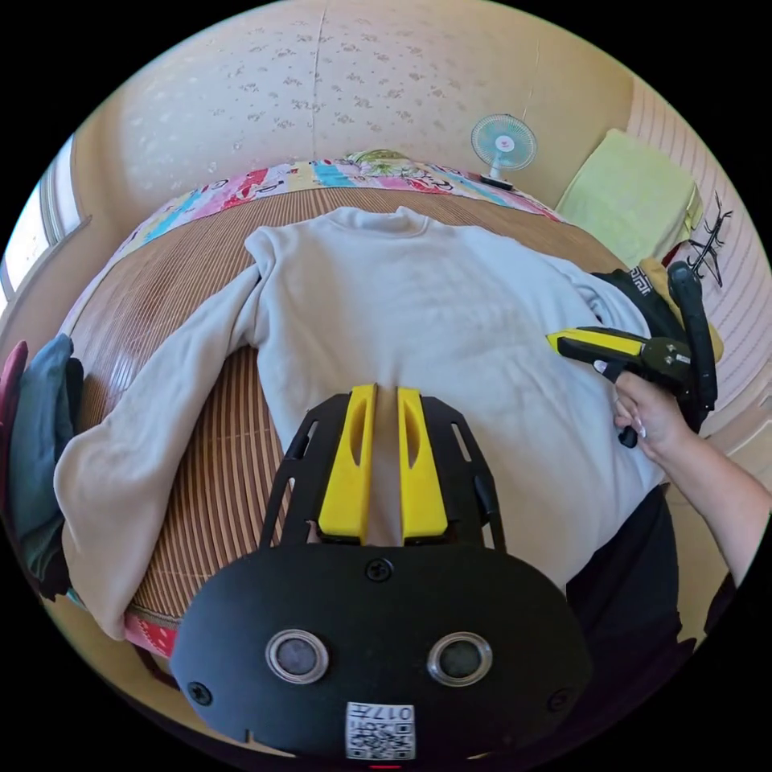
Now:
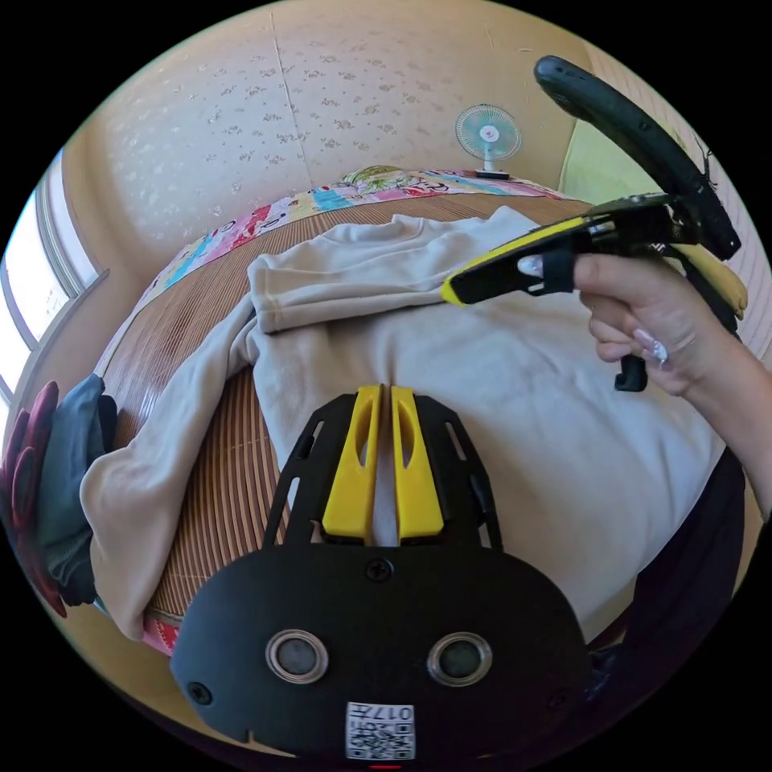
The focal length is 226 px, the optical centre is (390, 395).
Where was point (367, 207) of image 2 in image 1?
[370, 191]
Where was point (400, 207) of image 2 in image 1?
[403, 199]
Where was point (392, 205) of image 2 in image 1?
[396, 195]
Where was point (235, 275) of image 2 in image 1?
[226, 240]
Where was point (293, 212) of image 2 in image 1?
[292, 181]
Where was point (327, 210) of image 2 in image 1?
[329, 186]
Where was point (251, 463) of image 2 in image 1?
[250, 455]
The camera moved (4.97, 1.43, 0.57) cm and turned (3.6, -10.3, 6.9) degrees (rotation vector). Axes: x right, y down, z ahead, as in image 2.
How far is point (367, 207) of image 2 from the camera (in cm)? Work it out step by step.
Same point in image 1: (370, 191)
Lens distortion: too large to triangulate
Depth ≈ 72.7 cm
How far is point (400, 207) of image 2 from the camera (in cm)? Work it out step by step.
Same point in image 1: (403, 199)
Lens distortion: too large to triangulate
Depth ≈ 66.4 cm
